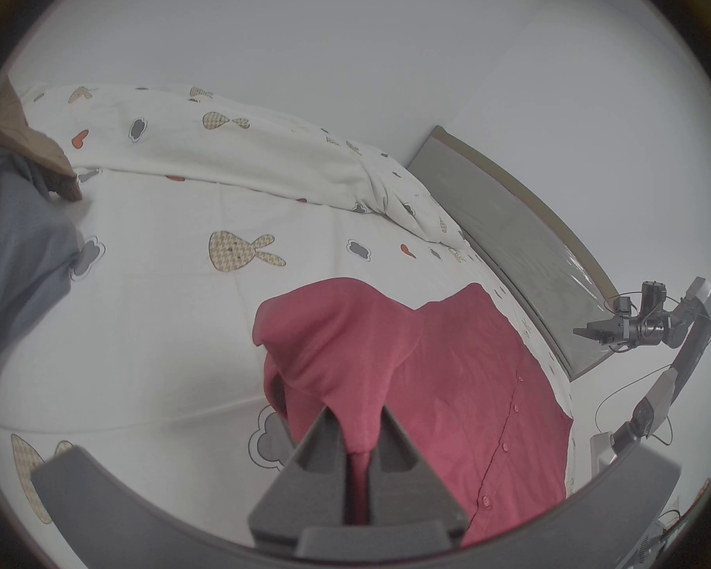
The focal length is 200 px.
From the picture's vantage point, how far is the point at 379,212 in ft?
1.569

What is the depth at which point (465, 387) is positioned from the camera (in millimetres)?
223

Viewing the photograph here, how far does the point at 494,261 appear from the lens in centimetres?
87.4

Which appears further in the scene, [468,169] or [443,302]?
[468,169]

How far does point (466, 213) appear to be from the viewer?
37.55 inches

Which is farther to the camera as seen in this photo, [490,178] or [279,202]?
[490,178]

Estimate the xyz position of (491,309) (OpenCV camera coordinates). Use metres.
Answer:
(0.345, 0.063, 0.454)

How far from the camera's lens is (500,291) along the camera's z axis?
2.246 ft

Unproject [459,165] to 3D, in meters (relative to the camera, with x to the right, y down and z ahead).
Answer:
(0.565, -0.643, 0.937)

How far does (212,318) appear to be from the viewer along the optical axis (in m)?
0.137

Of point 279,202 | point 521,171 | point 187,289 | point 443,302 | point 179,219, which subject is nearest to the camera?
point 187,289

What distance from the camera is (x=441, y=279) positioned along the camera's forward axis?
419 millimetres

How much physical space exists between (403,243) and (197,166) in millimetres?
414

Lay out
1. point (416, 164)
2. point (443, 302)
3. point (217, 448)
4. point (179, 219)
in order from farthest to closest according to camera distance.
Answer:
point (416, 164) > point (443, 302) > point (179, 219) > point (217, 448)

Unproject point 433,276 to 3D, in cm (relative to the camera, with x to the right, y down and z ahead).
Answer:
(16.3, -1.8, 40.9)

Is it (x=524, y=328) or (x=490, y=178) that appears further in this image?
(x=490, y=178)

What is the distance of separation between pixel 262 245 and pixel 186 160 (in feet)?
0.683

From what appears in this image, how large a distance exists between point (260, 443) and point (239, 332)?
0.081 metres

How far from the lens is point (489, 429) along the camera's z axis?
0.192 m

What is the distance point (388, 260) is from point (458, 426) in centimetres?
26.6

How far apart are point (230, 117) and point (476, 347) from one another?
57.8cm

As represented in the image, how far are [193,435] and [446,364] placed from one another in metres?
0.258

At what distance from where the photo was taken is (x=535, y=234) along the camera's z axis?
28.51 inches
